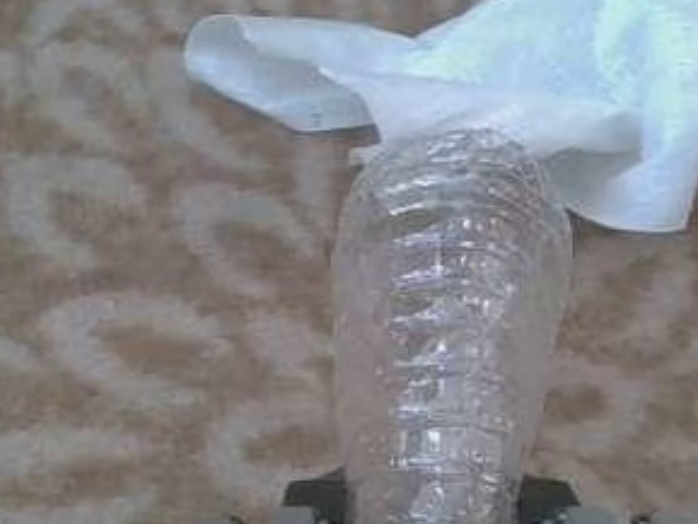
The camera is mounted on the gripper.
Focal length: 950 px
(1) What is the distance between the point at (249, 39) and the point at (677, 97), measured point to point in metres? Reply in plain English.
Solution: It comes to 0.131 meters.
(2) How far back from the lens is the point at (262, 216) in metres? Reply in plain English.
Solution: Roughly 0.294 meters from the viewpoint.
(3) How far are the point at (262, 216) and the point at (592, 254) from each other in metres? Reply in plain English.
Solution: Around 0.105 meters.
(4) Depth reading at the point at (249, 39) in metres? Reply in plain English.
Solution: 0.298 meters, roughly.
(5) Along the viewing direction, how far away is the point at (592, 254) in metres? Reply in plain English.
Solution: Maybe 0.298 meters.
